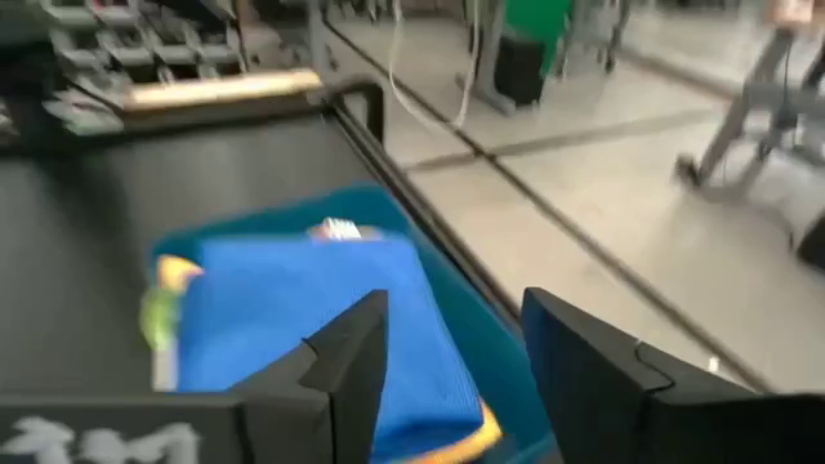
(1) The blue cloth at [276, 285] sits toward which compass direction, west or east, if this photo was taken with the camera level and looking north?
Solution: west
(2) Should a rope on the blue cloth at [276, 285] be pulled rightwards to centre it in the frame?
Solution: yes
